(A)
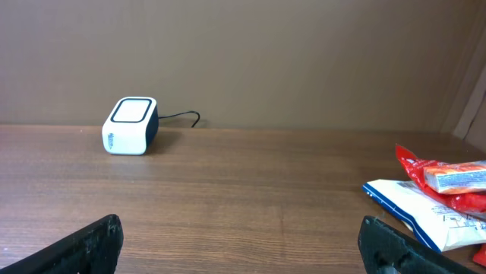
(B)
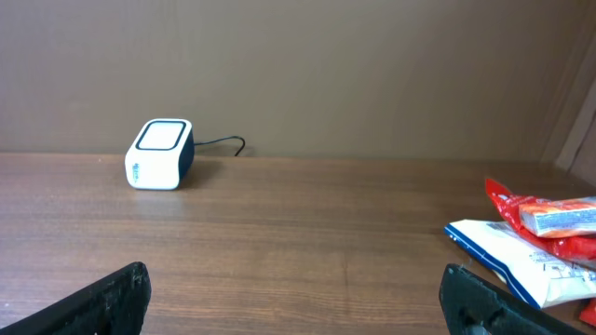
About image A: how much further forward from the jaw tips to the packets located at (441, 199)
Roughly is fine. about 18cm
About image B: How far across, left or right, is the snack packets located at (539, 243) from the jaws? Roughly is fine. 26cm right
